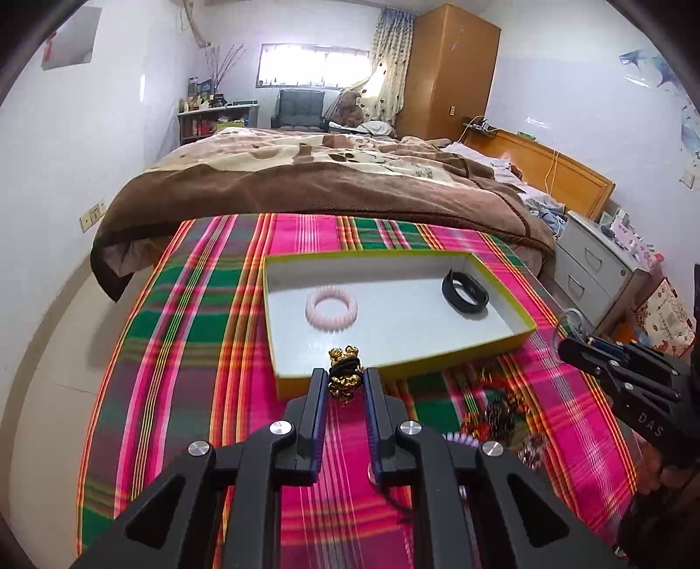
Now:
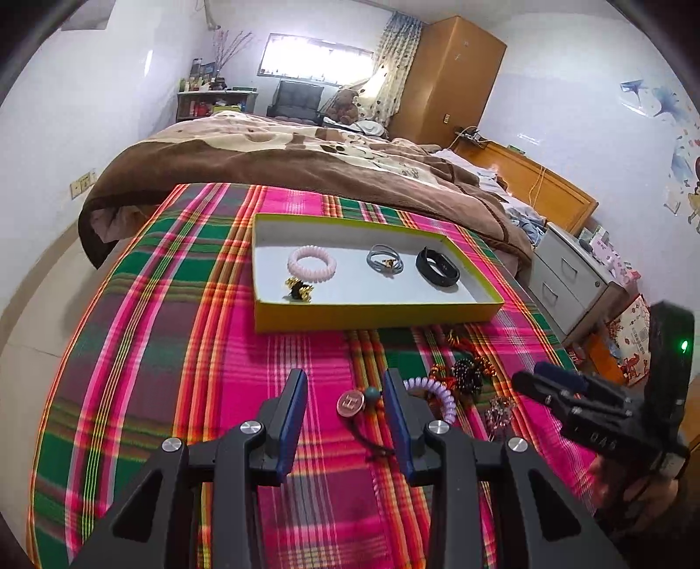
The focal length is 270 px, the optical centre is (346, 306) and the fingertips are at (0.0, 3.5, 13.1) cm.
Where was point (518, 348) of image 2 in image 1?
[552, 371]
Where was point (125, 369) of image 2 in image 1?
[151, 446]
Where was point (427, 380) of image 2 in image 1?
[459, 434]
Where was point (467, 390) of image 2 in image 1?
[501, 436]
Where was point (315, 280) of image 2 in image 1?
[336, 329]
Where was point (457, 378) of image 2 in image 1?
[490, 424]
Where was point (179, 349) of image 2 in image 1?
[202, 424]
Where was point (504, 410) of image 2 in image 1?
[537, 450]
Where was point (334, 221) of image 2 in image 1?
[351, 254]
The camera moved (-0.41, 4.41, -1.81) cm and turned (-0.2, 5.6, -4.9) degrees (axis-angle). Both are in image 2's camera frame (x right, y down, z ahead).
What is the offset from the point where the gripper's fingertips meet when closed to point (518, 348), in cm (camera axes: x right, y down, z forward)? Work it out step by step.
Same point in image 1: (552, 371)
Lens distortion: too large to triangulate
Depth ≈ 28.6 cm
Right of the camera ≈ 21.6 cm
Down from the camera ≈ 5.2 cm
From the fingertips = (right, down, depth) − fingertips = (21.6, 5.2, 28.6) − (0.0, 3.5, 13.1) = (21.6, 1.7, 15.5) cm
Is that point where the fingertips would close? no
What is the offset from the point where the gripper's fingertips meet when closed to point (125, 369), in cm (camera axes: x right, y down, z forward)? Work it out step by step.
Same point in image 1: (151, 446)
Lens distortion: too large to triangulate
Depth ≈ 14.2 cm
Right of the camera ≈ -16.0 cm
Down from the camera ≈ 4.5 cm
From the fingertips = (right, down, depth) − fingertips = (-16.0, 4.5, 14.2) − (0.0, 3.5, 13.1) = (-16.0, 1.0, 1.1) cm
Is that point where the fingertips would close? no
